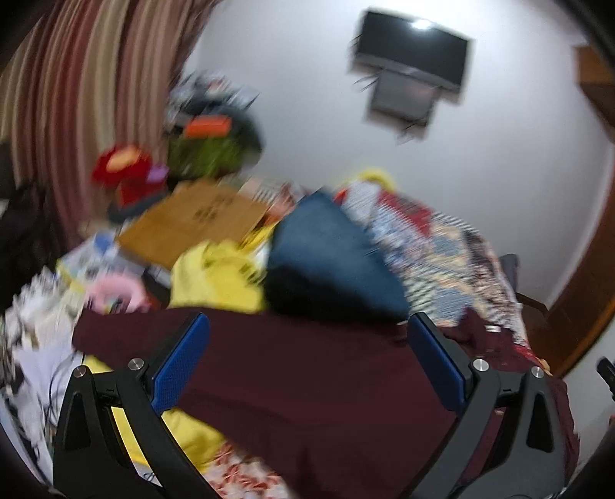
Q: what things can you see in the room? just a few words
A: wall-mounted screen, striped curtain, piles of cloth, cardboard
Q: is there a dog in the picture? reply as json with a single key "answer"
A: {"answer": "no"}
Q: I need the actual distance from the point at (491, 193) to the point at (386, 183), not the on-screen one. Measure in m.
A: It comes to 0.797 m.
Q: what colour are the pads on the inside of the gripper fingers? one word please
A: blue
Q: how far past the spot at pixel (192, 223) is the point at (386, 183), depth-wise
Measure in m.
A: Around 0.853 m deeper.
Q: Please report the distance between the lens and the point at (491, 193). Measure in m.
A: Roughly 1.255 m from the viewpoint.
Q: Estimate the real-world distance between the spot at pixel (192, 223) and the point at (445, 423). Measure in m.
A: Around 0.748 m, point to point.
